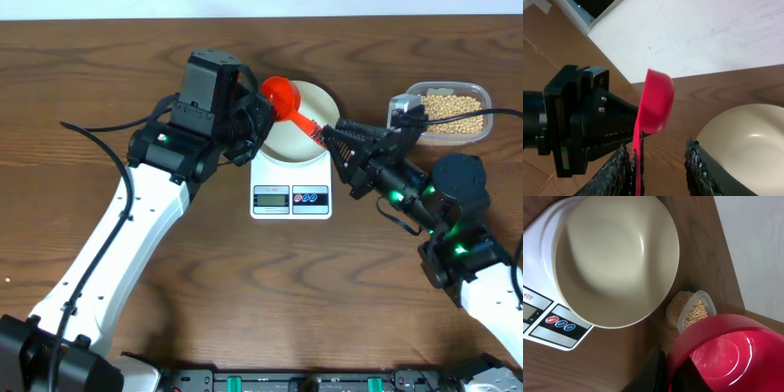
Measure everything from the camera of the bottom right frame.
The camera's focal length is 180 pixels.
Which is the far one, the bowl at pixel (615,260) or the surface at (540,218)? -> bowl at pixel (615,260)
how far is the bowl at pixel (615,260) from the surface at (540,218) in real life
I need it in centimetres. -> 9.9
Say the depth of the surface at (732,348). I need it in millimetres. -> 99
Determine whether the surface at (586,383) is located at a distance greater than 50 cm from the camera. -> no
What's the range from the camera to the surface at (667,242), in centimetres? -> 25.6
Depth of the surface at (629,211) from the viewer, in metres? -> 0.231
